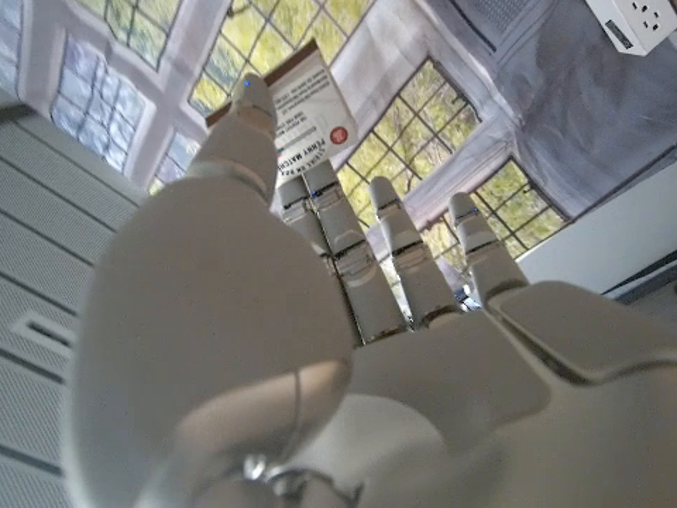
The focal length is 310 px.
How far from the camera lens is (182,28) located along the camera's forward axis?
0.489 meters

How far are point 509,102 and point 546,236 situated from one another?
0.861 feet

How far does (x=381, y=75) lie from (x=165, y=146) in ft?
1.338

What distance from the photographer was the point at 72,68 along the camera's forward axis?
531 millimetres

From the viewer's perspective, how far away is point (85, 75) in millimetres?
535

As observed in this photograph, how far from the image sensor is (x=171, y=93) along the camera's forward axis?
1.770ft

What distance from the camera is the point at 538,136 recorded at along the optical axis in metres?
0.571

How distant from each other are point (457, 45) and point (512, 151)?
0.204 m

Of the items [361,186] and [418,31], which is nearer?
[418,31]

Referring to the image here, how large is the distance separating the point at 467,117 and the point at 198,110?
18.85 inches

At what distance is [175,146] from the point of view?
23.20 inches

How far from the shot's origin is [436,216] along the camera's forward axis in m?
0.647

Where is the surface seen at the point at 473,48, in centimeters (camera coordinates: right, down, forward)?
(22.4, -31.2, 52.2)

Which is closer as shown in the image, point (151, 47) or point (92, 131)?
point (151, 47)

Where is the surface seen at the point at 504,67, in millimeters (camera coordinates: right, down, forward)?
(282, -292, 533)

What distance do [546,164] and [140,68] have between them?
2.372ft

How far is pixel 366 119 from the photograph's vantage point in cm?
58.4

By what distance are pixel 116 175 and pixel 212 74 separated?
285 mm

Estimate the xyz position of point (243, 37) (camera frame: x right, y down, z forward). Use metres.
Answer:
(-0.147, -0.308, 0.498)

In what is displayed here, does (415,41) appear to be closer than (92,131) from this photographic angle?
Yes

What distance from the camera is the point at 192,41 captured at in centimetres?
49.8
